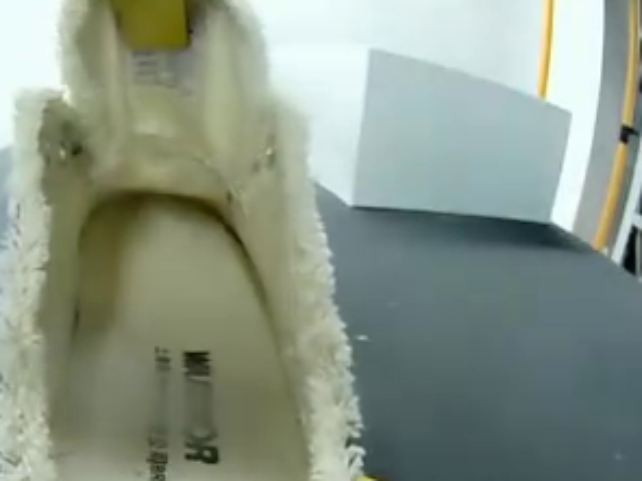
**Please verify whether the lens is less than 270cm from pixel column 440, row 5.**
yes

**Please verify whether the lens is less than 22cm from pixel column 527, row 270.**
no

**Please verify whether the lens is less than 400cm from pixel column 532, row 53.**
yes

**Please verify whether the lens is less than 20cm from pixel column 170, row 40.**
yes

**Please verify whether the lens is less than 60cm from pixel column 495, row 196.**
yes

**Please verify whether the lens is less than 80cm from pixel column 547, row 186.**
yes

